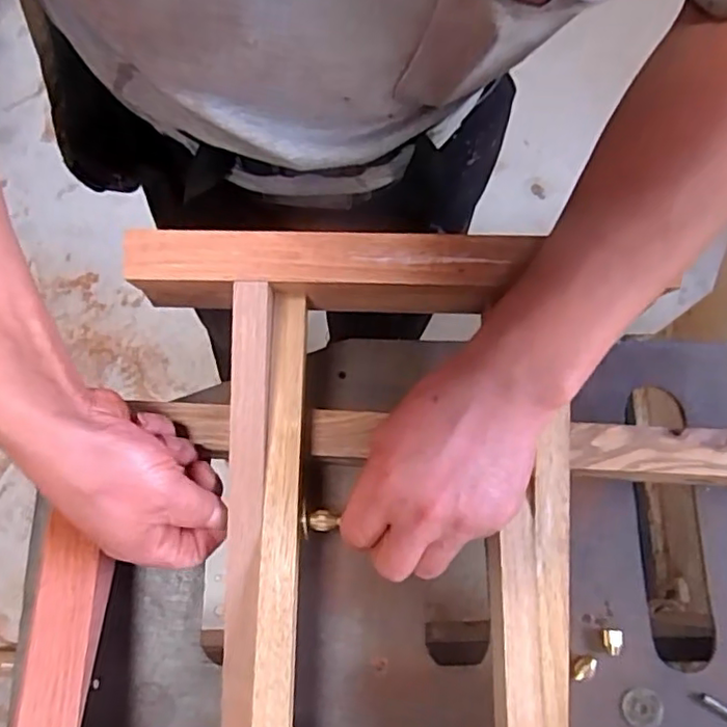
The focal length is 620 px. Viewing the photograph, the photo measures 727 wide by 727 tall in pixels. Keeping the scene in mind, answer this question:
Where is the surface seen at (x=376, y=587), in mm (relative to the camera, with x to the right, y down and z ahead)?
(8, 151, 410)

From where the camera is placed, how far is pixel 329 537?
414 mm

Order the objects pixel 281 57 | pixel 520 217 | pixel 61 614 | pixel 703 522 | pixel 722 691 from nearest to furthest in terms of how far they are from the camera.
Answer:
1. pixel 281 57
2. pixel 61 614
3. pixel 722 691
4. pixel 703 522
5. pixel 520 217

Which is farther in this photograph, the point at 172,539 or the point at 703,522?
the point at 703,522

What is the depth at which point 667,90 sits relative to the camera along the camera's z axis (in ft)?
1.025

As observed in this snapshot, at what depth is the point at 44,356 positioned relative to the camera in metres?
0.314

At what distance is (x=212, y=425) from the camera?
40.9cm

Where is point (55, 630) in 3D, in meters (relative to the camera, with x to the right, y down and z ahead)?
(-0.175, 0.152, 0.336)

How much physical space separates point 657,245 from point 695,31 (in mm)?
101

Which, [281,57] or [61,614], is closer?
[281,57]

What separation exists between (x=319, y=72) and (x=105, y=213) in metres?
1.152

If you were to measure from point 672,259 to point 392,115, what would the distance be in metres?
0.174

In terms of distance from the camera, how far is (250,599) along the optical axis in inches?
13.82

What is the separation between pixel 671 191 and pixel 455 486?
169 millimetres

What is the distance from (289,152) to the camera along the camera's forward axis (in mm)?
371

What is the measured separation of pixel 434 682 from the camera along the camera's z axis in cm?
39.3

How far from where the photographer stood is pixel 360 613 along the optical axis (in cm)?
40.5

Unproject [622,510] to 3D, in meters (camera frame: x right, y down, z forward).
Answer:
(0.177, 0.102, 0.432)

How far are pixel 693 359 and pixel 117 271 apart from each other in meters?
1.164

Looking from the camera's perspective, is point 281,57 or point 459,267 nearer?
point 281,57

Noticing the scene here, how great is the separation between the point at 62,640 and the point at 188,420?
0.485 ft

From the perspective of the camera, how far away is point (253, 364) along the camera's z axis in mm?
364

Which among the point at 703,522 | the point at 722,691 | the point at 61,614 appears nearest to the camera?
the point at 61,614
